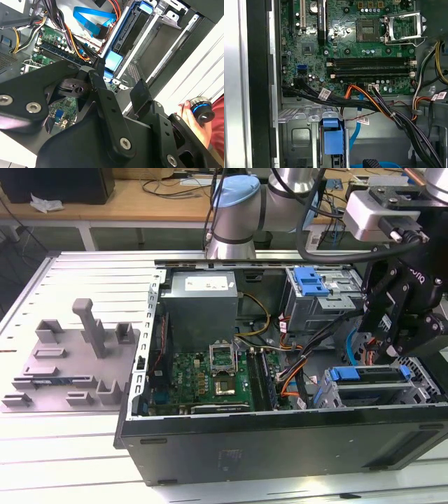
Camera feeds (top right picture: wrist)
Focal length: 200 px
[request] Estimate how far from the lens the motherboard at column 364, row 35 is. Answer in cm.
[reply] Close to 36.4 centimetres.
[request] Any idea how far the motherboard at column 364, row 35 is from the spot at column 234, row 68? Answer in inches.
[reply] Close to 9.9 inches.
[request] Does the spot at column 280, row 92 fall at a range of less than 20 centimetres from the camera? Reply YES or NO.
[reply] NO
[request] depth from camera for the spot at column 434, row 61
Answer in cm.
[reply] The depth is 36.0 centimetres.
